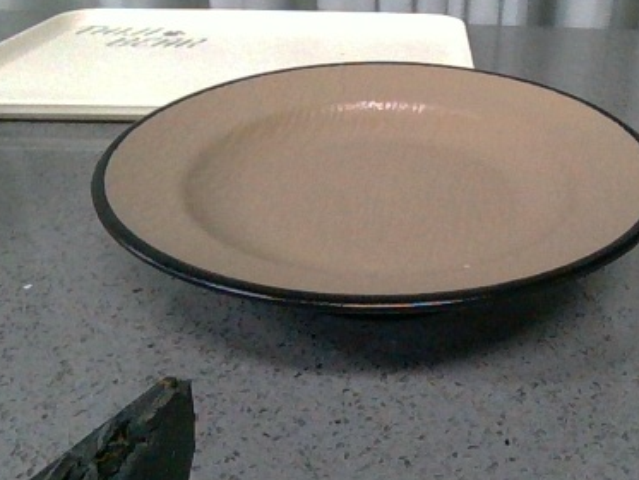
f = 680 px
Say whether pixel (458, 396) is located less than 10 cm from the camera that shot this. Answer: Nope.
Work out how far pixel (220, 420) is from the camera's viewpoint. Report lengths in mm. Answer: Around 224 mm.
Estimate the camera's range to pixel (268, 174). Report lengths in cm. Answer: Around 32.4 cm.
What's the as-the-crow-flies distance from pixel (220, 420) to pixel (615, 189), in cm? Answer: Around 16.8 cm.
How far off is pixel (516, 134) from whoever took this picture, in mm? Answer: Around 326 mm.
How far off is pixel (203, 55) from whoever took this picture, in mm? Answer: Around 589 mm.
